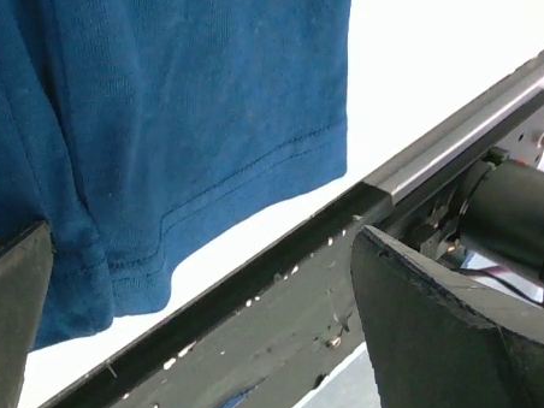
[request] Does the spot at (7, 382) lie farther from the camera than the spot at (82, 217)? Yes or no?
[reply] no
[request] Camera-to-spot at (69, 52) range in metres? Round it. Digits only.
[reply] 0.12
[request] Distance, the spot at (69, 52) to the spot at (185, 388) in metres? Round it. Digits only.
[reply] 0.18
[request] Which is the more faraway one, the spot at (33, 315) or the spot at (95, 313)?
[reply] spot at (95, 313)
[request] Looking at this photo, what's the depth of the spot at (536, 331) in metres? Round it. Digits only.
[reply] 0.08
